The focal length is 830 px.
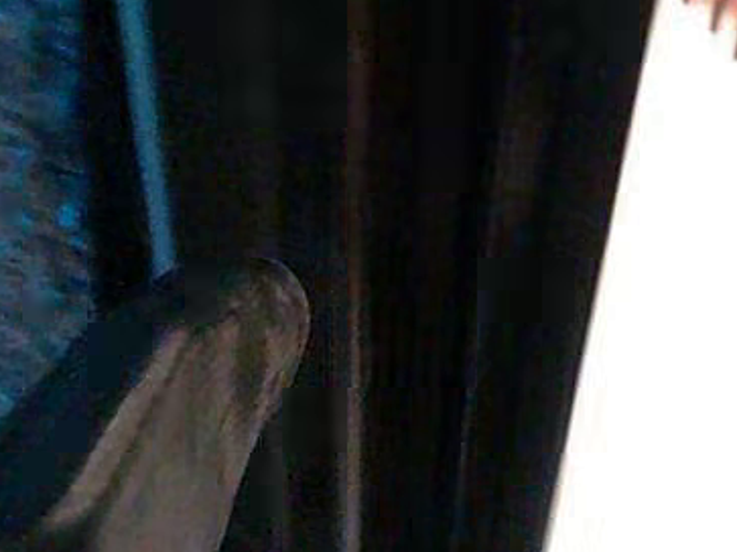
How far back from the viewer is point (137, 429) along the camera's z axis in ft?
0.22

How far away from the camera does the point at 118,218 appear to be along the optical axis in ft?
0.41

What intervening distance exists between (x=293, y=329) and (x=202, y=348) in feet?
0.09

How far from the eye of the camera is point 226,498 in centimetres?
8.5

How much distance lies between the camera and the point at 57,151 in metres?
0.11

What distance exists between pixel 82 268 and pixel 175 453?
0.06 metres

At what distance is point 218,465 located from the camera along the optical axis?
8.1cm

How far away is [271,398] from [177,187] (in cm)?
3.9

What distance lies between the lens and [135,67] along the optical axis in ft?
0.36

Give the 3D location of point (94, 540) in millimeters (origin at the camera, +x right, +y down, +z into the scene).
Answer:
(-20, 19, 65)

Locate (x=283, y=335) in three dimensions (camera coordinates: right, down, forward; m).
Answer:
(-0.010, 0.007, 0.098)

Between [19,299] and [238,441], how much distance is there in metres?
0.05

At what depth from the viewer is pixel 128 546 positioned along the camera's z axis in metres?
0.07

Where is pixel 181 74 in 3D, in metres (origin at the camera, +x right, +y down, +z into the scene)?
(-0.025, -0.027, 0.110)

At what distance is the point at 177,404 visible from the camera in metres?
0.07

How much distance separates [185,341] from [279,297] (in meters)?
0.02

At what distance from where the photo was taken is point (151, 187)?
0.395 ft
